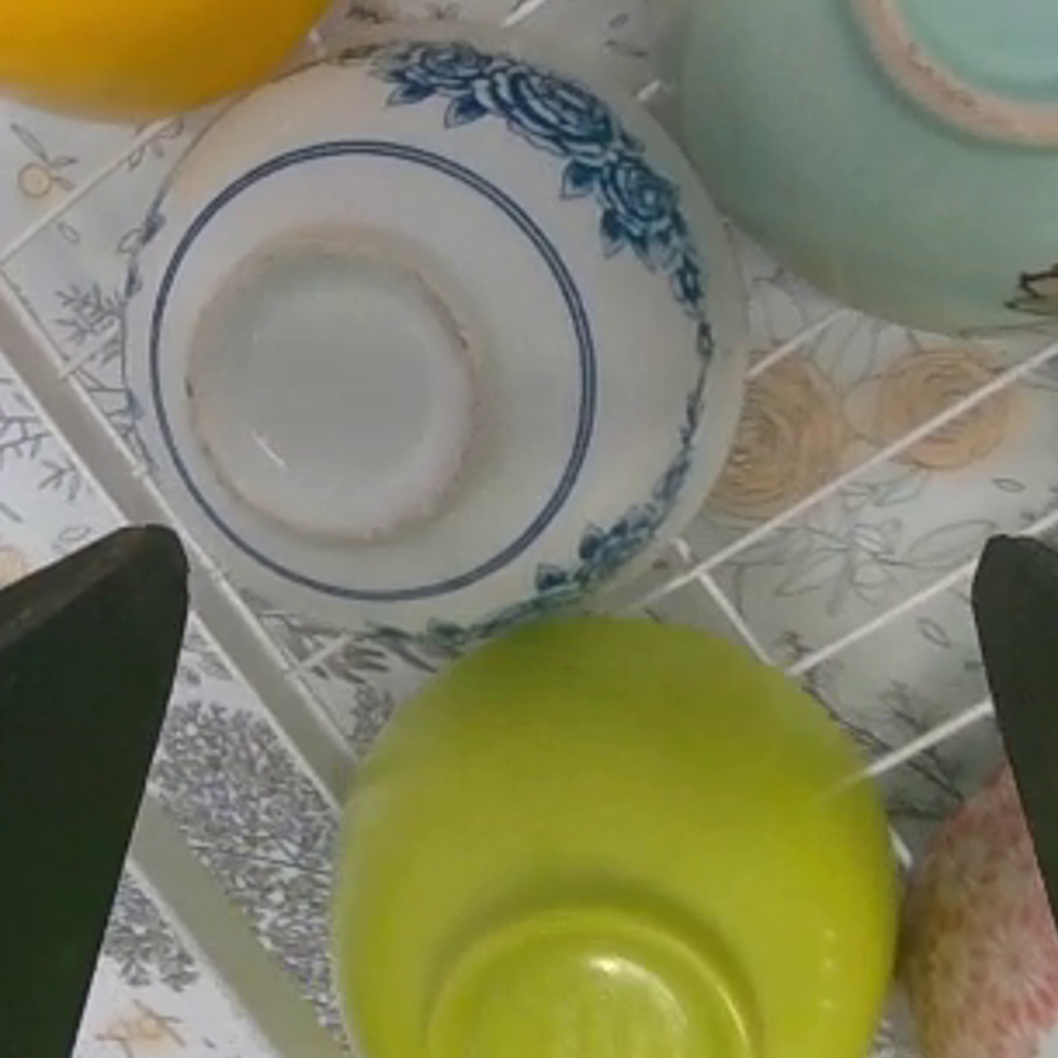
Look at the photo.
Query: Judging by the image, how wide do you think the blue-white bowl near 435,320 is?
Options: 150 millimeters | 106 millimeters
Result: 106 millimeters
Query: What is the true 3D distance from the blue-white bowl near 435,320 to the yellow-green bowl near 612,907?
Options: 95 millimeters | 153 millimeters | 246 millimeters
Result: 95 millimeters
